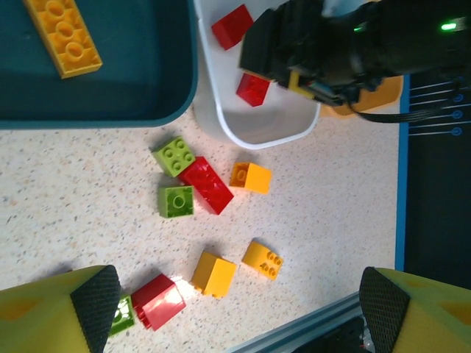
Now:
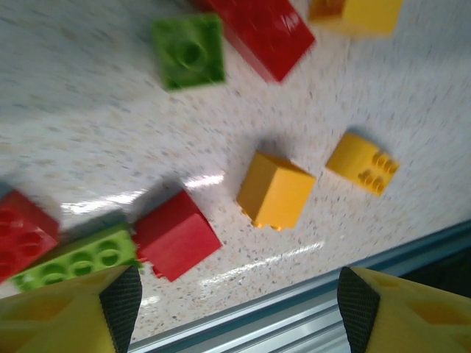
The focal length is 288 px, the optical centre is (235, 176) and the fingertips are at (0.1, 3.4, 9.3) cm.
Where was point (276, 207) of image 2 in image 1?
[216, 282]
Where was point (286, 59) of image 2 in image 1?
[220, 204]
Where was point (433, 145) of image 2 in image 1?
[302, 249]
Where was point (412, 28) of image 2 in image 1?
[279, 189]
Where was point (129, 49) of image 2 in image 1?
[146, 197]
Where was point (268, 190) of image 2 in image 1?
[212, 271]
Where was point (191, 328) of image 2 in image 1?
out of view
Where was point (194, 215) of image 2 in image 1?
[169, 287]
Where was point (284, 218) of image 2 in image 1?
[220, 290]
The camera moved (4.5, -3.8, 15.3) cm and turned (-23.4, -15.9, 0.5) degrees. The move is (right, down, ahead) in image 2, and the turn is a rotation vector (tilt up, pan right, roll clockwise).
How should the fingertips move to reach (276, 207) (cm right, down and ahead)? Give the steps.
In image 1: (216, 282)
Lens distortion: small
Without the rotation = (216, 282) rotated by (23.4, 15.9, -0.5) degrees = (297, 160)
Shift in y = 160 - 207 = -47 px
Pixels from centre = 160 - 176 = -16 px
Depth = (focal length * move down - pixels from centre * move ahead) / shift = (288 * (-3.8) - (-16) * 15.3) / (-47) = (-1094.4 - (-244.8)) / (-47) = -849.6 / (-47) = 18.1 cm
Right of the camera = (x - centre x) * depth / focal length = (276 - 235) * 18.1 / 288 = 2.6 cm
Down from the camera = (y - centre y) * depth / focal length = (207 - 176) * 18.1 / 288 = 1.9 cm
Offset = (right, down, depth) - fingertips = (2.6, 1.9, 18.1) - (0.1, 3.4, 9.3) = (2.5, -1.5, 8.8) cm
Would closing now pinch that exact spot? no
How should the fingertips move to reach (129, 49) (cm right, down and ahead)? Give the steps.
In image 1: (146, 197)
Lens distortion: small
Without the rotation = (146, 197) rotated by (23.4, 15.9, -0.5) degrees = (227, 77)
Shift in x = 227 - 129 = 98 px
Pixels from centre = 227 - 235 = -8 px
Depth = (focal length * move right - pixels from centre * move ahead) / shift = (288 * 4.5 - (-8) * 15.3) / 98 = (1296 - (-122.4)) / 98 = 1418.4 / 98 = 14.5 cm
Right of the camera = (x - centre x) * depth / focal length = (129 - 235) * 14.5 / 288 = -5.3 cm
Down from the camera = (y - centre y) * depth / focal length = (49 - 176) * 14.5 / 288 = -6.4 cm
Offset = (right, down, depth) - fingertips = (-5.3, -6.4, 14.5) - (0.1, 3.4, 9.3) = (-5.4, -9.8, 5.2) cm
Would closing now pinch that exact spot? no
